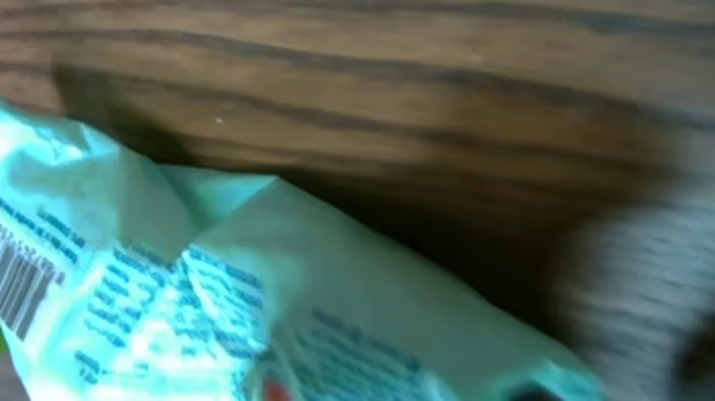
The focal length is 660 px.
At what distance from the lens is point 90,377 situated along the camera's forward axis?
109 mm

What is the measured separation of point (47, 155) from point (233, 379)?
53mm

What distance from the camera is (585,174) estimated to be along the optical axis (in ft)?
0.274

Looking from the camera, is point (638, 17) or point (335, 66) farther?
point (335, 66)

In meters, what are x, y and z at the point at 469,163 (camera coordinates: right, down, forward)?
(0.016, -0.005, 0.093)

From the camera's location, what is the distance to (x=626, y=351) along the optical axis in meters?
0.095

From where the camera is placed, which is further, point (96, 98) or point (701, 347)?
point (96, 98)

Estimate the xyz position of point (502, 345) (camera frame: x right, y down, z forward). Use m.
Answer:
(0.022, 0.021, 0.096)

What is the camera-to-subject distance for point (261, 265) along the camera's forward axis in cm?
10.1

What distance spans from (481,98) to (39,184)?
0.078 metres

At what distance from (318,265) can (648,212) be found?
0.158 feet

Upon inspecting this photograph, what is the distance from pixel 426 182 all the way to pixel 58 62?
0.082 metres

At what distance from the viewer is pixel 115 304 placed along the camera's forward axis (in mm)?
109

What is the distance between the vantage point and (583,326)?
0.097m

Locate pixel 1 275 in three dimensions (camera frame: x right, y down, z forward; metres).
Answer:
(-0.061, 0.013, 0.121)

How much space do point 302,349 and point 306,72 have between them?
0.041 m

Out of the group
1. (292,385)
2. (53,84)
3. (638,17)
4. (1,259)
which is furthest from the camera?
(53,84)

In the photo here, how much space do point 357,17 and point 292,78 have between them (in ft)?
0.057

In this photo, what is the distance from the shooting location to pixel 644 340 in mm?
92

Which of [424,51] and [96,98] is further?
[96,98]

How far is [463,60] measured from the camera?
0.085m

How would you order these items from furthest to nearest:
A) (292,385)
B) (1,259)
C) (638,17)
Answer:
(1,259), (292,385), (638,17)

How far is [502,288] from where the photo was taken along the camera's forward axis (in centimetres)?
10.3
